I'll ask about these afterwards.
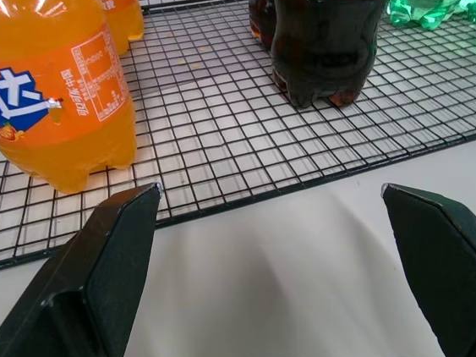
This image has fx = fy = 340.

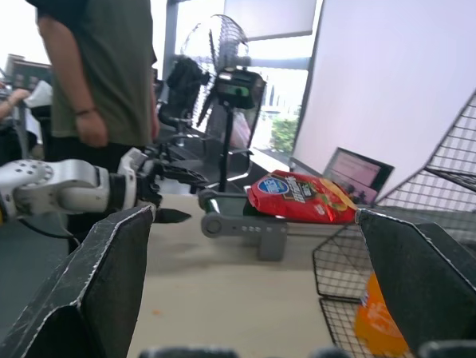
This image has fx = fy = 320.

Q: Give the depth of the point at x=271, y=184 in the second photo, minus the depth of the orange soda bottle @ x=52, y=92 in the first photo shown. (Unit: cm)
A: 39.7
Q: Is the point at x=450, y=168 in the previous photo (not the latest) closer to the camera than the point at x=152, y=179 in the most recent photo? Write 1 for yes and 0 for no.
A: 1
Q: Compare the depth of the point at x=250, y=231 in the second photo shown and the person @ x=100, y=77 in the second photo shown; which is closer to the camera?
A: point at x=250, y=231 in the second photo shown
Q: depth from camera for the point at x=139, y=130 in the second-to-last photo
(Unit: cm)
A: 21.9
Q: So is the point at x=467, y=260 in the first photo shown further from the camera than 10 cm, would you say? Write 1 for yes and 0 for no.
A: 0
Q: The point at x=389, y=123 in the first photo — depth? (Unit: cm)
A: 21.7
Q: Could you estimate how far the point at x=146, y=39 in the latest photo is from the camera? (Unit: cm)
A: 94.7
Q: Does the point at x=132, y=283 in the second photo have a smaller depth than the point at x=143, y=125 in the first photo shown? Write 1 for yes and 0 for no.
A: 1
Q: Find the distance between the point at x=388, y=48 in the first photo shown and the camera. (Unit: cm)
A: 29.6
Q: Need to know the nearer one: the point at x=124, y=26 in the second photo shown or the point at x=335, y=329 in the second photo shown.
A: point at x=335, y=329 in the second photo shown
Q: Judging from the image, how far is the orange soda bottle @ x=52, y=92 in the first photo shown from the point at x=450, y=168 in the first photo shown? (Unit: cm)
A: 20.9
